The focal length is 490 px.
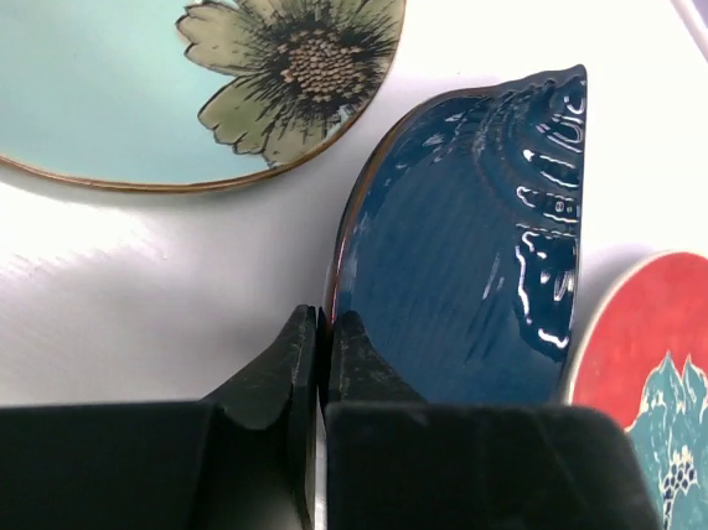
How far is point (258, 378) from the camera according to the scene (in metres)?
0.09

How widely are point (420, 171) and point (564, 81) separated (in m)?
0.09

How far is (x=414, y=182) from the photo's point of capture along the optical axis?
6.84 inches

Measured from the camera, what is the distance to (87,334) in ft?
0.49

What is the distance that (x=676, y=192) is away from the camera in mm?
327

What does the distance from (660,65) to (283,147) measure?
29.8 cm

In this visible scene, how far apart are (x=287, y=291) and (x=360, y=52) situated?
9.3 centimetres

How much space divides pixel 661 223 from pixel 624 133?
0.216 feet

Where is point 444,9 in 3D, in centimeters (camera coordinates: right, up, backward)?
(4.3, 12.2, -23.1)

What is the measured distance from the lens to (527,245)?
20.3 cm

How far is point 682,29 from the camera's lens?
1.134ft

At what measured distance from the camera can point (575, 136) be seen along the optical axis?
208mm

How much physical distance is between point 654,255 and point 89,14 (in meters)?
0.28

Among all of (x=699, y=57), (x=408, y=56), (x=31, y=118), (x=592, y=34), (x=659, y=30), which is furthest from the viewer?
(x=699, y=57)

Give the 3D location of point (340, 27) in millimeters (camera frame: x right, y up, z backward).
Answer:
(-5, 89, -181)

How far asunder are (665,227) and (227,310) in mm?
291

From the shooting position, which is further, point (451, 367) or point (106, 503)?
point (451, 367)

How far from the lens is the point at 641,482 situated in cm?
3.1

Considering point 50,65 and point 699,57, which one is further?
point 699,57

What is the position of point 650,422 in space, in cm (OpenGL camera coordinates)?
(17.0, -9.0, -27.6)

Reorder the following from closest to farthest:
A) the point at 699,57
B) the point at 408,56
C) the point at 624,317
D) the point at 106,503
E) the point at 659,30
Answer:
the point at 106,503 < the point at 408,56 < the point at 624,317 < the point at 659,30 < the point at 699,57

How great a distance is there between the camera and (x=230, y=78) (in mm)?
164

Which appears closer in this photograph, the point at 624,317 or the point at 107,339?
the point at 107,339
